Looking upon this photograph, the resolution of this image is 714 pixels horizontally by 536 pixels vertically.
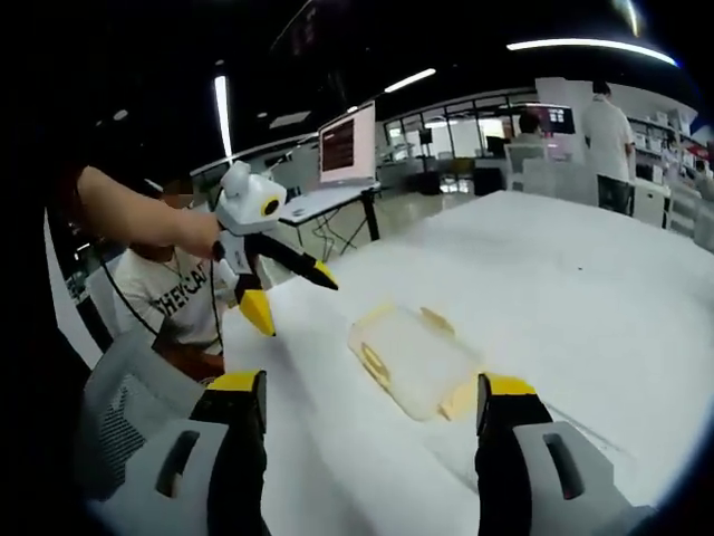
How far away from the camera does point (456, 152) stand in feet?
14.277

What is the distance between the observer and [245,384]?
0.290 ft

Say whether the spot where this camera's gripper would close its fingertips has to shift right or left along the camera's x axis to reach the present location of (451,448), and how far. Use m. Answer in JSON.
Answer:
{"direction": "right", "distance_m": 0.065}

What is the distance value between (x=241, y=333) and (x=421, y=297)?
33.3cm

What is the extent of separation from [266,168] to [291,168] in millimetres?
717

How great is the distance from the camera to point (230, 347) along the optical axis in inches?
14.05

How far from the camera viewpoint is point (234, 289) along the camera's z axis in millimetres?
219

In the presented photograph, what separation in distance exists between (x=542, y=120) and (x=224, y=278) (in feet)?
11.596

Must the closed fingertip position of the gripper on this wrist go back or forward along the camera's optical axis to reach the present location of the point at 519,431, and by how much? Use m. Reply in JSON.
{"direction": "back", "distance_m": 0.077}

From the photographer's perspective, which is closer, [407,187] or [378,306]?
[378,306]

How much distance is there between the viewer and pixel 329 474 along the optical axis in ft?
0.514

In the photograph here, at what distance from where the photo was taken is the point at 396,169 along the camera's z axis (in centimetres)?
481.1

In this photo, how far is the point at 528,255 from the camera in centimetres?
41.0

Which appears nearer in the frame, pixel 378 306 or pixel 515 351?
pixel 515 351

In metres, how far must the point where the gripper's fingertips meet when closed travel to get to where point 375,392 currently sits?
0.135

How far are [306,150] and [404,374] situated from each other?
5365 millimetres

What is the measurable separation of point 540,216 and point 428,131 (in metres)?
4.805

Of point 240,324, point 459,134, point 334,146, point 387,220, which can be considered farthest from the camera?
point 459,134

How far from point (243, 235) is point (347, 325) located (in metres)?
0.200

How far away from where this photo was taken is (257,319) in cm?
21.3

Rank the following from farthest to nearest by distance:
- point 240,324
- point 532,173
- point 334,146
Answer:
point 532,173, point 334,146, point 240,324

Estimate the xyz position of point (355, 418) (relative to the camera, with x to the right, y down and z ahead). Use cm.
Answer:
(-1.1, 15.2, 21.2)

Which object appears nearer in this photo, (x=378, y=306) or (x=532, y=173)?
(x=378, y=306)

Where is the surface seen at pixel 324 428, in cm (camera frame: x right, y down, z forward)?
(-4.4, 16.3, 20.5)

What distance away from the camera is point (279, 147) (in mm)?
4715

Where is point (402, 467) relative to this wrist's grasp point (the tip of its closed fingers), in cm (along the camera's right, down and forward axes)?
(2.0, 11.6, 2.6)

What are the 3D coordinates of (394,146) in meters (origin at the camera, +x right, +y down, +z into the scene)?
(0.662, -2.909, 4.962)
